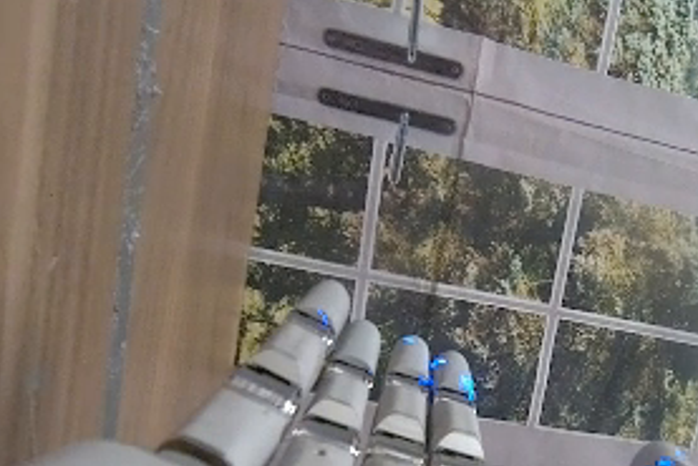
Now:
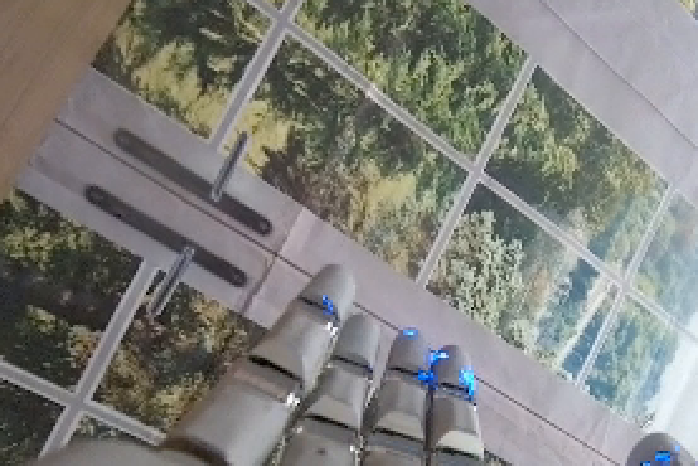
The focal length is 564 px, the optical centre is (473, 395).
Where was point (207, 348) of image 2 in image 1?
[441, 198]
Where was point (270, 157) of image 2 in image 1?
[444, 1]
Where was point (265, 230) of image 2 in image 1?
[458, 73]
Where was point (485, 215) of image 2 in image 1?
out of view
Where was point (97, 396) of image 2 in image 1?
[374, 265]
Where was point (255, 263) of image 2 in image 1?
[458, 107]
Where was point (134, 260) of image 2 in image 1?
[368, 141]
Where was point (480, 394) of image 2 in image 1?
[682, 162]
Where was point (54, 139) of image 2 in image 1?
[284, 60]
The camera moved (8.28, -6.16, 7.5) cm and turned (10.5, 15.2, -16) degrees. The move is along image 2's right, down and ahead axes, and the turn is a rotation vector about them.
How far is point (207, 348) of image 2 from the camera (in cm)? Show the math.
In image 1: (441, 198)
Lens distortion: small, but non-square pixels can throw off triangulation
Depth by eye ~ 47.0 cm
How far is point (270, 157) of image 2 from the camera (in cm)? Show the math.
In image 1: (444, 1)
Lens distortion: small, but non-square pixels can throw off triangulation
Depth by eye ~ 47.3 cm
